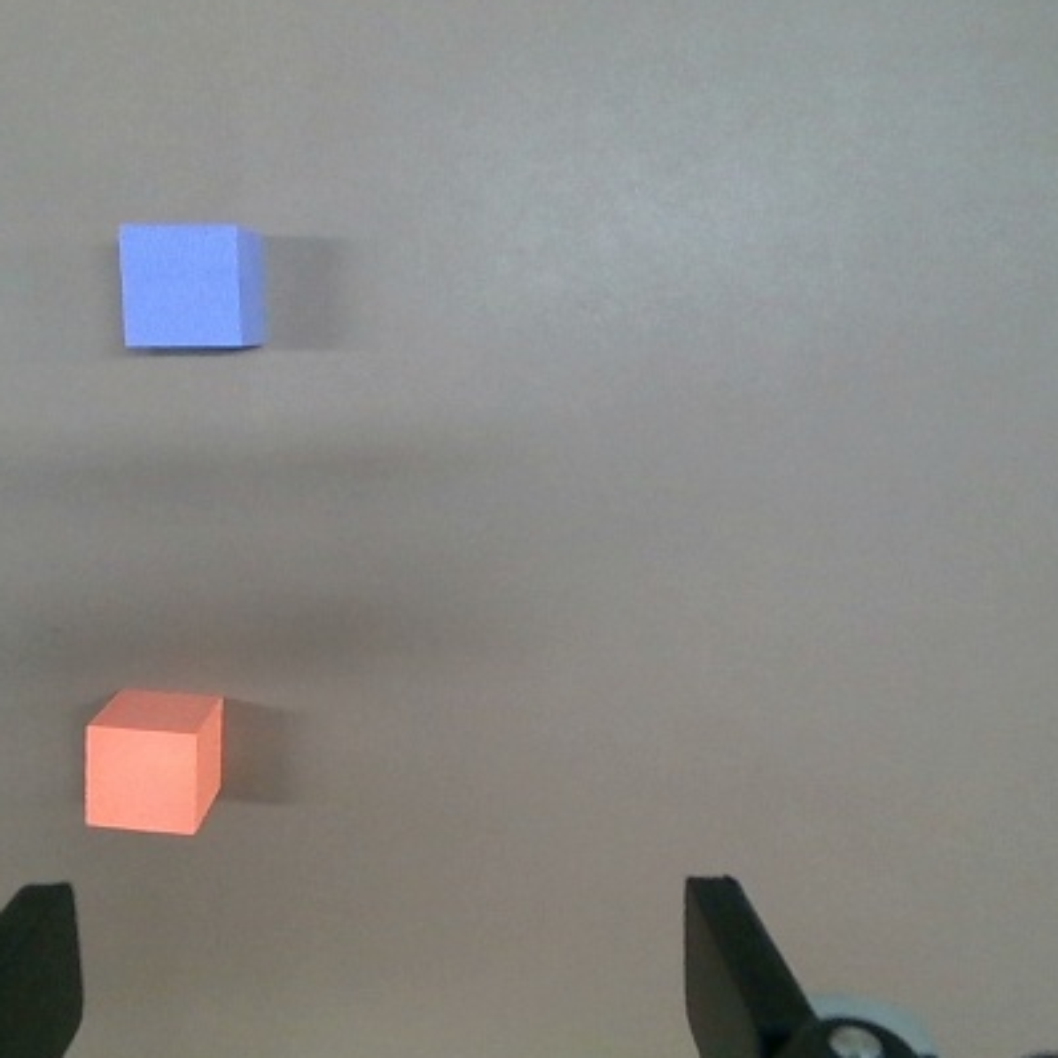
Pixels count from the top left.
<question>If y coordinates were measured upward from the bottom edge of the photo, which of the orange block located at column 152, row 745 or the blue block located at column 192, row 280 would have the smaller y?</question>
<answer>the orange block</answer>
<question>With y measured downward from the top of the image, whose center has the higher y number, the blue block located at column 192, row 280 or the orange block located at column 152, row 745?</question>
<answer>the orange block</answer>
